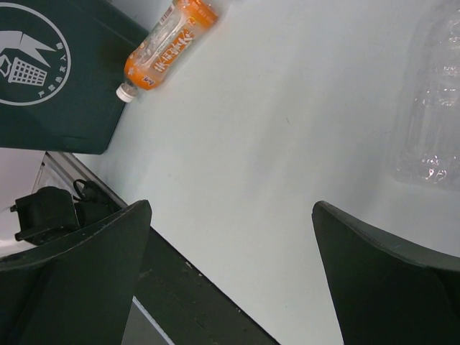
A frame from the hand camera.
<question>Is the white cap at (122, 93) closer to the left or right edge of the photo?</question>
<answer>left</answer>
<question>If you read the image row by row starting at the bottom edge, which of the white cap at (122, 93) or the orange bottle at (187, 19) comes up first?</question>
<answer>the white cap</answer>
